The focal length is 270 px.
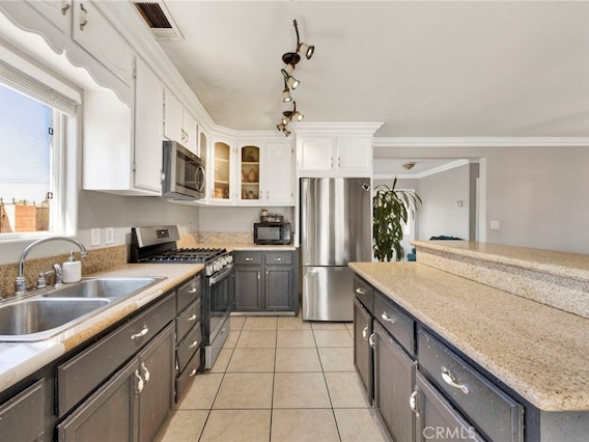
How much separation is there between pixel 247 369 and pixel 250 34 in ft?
8.13

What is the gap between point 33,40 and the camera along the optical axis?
1.06 m

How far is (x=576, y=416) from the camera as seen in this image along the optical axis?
616 mm

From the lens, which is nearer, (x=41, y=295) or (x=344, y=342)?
(x=41, y=295)

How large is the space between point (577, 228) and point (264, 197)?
4.56 m

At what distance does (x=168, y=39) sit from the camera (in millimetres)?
1747

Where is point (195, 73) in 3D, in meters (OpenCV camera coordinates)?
(-0.81, -1.20, 2.16)

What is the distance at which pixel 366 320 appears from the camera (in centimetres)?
173

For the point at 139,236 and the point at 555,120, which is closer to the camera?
the point at 139,236

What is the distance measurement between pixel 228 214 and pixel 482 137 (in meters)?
3.81

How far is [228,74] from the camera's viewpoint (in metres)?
2.18

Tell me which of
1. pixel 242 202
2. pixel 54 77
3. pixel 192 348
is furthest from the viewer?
pixel 242 202

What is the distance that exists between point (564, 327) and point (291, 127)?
9.94 ft

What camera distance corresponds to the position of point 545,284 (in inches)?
44.9

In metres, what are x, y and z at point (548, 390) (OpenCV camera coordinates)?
(0.54, 0.36, 0.58)

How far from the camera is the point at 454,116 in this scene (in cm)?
313

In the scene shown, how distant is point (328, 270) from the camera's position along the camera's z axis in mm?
3239

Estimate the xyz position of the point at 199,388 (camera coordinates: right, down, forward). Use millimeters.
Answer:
(-707, 1243, 1972)

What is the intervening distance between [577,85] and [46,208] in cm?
417

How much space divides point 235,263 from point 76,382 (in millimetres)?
2480

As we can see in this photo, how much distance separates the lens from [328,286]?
3.24m

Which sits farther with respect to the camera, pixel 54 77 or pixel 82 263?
pixel 82 263

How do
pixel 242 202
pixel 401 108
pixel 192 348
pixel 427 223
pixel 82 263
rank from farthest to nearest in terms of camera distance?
1. pixel 427 223
2. pixel 242 202
3. pixel 401 108
4. pixel 192 348
5. pixel 82 263
